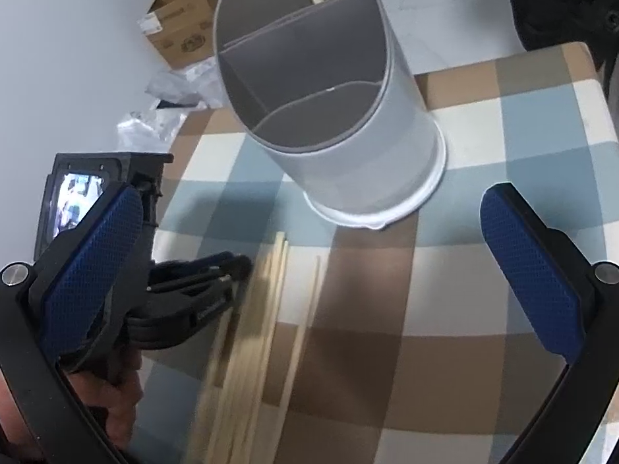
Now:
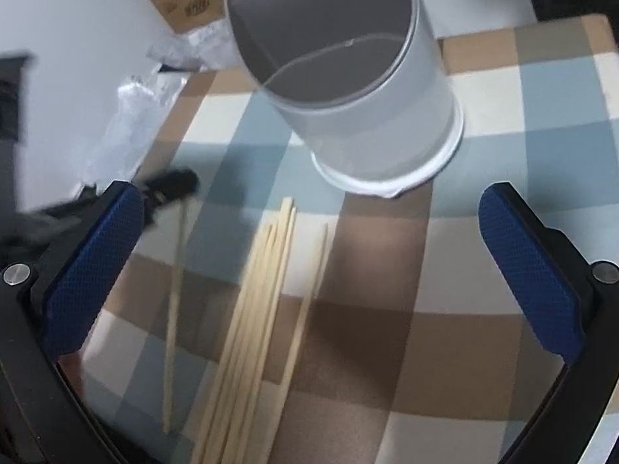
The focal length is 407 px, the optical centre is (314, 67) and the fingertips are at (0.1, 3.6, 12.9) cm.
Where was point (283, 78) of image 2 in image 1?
[271, 123]
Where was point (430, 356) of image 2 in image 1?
[420, 377]
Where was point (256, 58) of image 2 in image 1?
[245, 105]
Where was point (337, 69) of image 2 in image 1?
[318, 116]
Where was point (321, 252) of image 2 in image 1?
[314, 282]
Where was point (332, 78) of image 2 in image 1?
[315, 125]
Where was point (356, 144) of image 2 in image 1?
[344, 182]
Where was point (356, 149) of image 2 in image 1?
[344, 186]
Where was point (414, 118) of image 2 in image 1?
[397, 154]
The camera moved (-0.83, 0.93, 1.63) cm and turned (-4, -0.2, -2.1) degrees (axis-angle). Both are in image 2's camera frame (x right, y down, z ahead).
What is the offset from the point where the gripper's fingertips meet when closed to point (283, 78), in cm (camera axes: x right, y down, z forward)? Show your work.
Match in image 1: (271, 123)
Lens distortion: small
Corrected for the turn = (271, 123) rotated by (4, 0.2, 2.1) degrees = (271, 93)
Disparity in y = 93 - 78 = 15 px
Pixels from centre = 93 - 67 = 26 px
Depth = (focal length × move down - pixels from centre × move ahead) / disparity = (407 × 0.93 - 26 × 1.63) / 15 = (378.51 - 42.38) / 15 = 336.13 / 15 = 22.4 cm
Right of the camera = (x - centre x) × depth / focal length = (283 - 314) × 22.4 / 407 = -1.7 cm
Down from the camera = (y - centre y) × depth / focal length = (78 - 67) × 22.4 / 407 = 0.6 cm
From the fingertips = (right, down, depth) - fingertips = (-1.7, 0.6, 22.4) - (0.1, 3.6, 12.9) = (-1.8, -3.0, 9.5) cm
If I closed now, would that point be between the fingertips? no
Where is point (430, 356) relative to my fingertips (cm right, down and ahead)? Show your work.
Match in image 1: (420, 377)
Lens distortion: too large to triangulate
Depth by eye ≈ 17.1 cm
Right of the camera ≈ 6.2 cm
Down from the camera ≈ 15.5 cm
From the fingertips = (right, down, depth) - fingertips = (6.2, 15.5, 17.1) - (0.1, 3.6, 12.9) = (6.1, 11.9, 4.2) cm
If I closed now, would that point be between the fingertips? no
